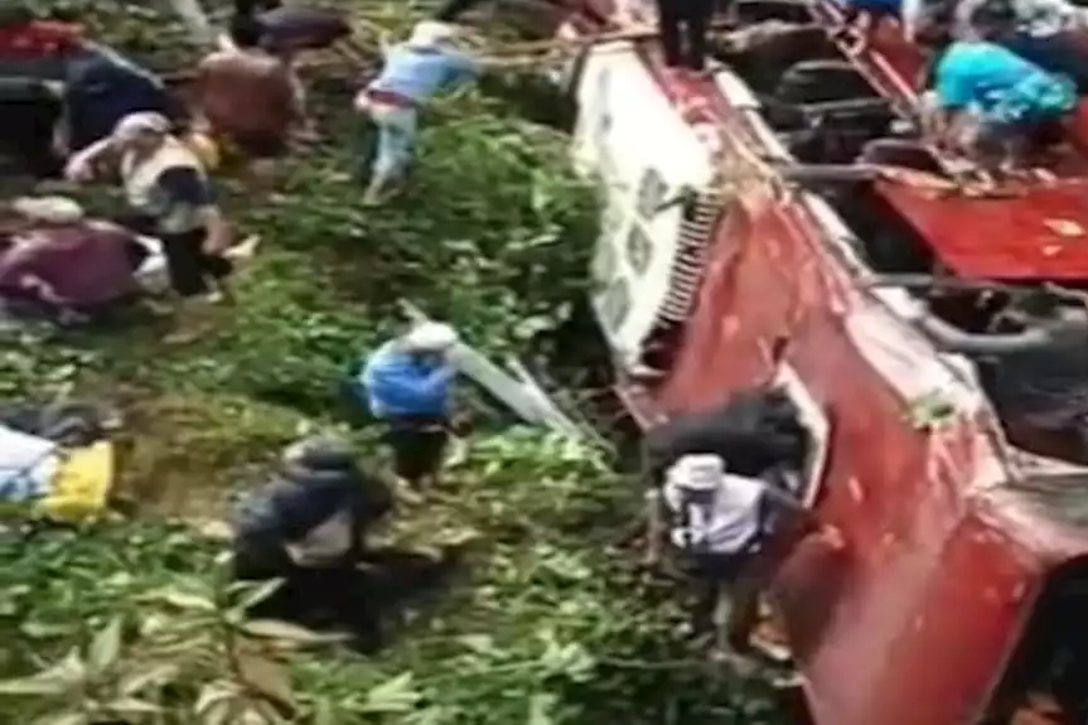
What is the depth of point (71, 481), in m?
9.80
